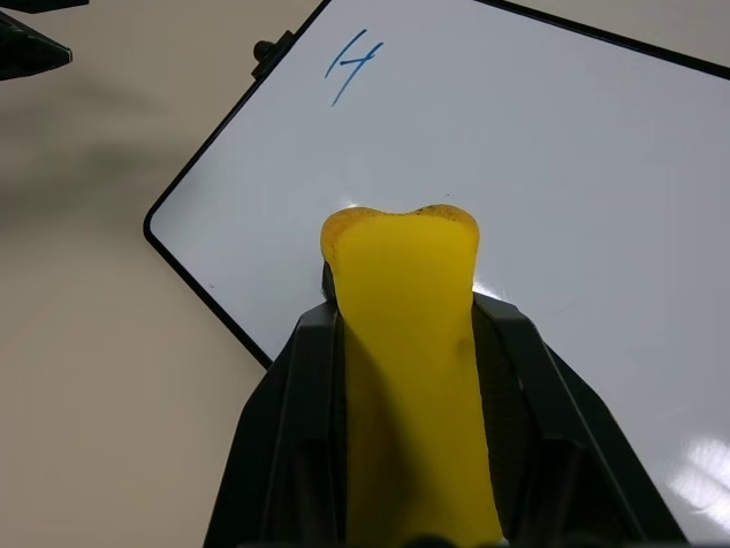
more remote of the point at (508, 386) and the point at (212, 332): the point at (212, 332)
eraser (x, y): (411, 343)
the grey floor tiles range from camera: not in frame
